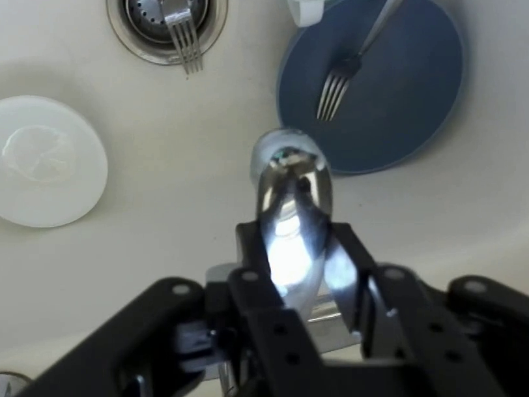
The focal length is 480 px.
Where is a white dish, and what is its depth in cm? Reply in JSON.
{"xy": [33, 150], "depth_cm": 46.8}
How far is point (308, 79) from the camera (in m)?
0.450
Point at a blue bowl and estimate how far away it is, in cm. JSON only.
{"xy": [401, 94], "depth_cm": 45.2}
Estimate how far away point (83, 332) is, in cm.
38.8
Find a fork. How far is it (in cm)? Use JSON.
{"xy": [175, 8], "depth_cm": 44.9}
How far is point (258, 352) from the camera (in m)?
0.089
